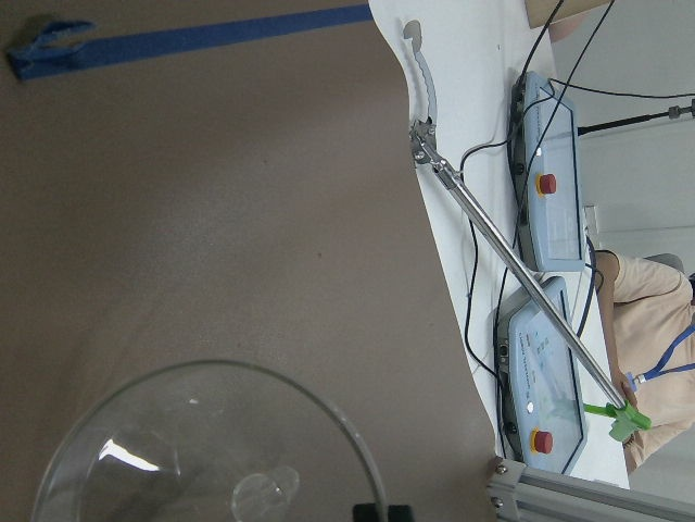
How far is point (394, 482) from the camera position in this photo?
323mm

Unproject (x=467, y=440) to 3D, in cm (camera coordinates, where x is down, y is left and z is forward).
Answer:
(13.8, -9.3, 39.1)

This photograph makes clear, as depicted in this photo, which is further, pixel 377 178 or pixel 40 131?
pixel 377 178

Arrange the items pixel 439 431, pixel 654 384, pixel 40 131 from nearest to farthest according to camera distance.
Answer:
pixel 40 131
pixel 439 431
pixel 654 384

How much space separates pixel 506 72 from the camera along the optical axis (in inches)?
28.96

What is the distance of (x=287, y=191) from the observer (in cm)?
26.5

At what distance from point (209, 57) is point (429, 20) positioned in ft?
1.391

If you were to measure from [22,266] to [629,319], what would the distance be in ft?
4.687

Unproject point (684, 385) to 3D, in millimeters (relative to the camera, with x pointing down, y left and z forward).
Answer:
(328, -906, 1348)

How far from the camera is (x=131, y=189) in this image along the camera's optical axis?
20.3 cm

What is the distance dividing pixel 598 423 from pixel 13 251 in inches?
43.73

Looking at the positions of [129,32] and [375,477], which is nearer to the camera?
[129,32]

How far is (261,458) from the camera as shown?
24.1 cm

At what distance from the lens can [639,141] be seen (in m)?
2.042

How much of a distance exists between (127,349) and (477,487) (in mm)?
312

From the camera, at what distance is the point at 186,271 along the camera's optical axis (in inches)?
8.67

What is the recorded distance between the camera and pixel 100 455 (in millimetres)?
189

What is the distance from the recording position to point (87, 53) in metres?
0.192

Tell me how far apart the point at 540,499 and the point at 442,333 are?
0.148m

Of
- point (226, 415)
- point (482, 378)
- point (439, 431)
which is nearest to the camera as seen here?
point (226, 415)

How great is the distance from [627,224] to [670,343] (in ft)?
3.221

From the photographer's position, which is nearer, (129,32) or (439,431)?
(129,32)

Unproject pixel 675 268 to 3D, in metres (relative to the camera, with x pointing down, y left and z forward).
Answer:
(0.014, -0.927, 1.418)
